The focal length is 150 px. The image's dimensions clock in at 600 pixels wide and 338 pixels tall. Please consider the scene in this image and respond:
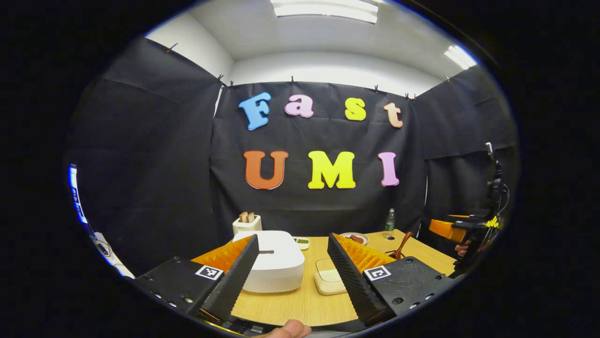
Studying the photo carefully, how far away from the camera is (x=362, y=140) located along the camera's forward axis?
988mm

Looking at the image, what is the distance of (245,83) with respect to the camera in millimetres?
1022

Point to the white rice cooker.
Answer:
[274,265]

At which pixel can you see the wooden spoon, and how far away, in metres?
(403, 244), 0.382 metres

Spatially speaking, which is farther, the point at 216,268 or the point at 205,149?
the point at 205,149

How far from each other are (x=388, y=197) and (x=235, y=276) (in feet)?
3.70

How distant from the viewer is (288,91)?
3.288 ft

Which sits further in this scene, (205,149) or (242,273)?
(205,149)

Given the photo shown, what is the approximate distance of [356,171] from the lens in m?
0.98

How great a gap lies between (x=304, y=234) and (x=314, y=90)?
3.950 ft

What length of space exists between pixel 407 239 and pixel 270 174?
0.85 meters

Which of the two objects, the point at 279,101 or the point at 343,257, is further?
the point at 279,101

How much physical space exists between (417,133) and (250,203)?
1.40 metres

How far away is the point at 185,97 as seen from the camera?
61.6 centimetres

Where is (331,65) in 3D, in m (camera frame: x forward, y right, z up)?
(1.119, 0.324, 1.199)

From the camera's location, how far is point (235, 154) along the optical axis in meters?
0.94

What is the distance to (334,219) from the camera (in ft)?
3.11

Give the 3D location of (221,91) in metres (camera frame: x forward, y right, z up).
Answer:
(0.967, -0.651, 0.754)

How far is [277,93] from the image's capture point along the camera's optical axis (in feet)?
3.27
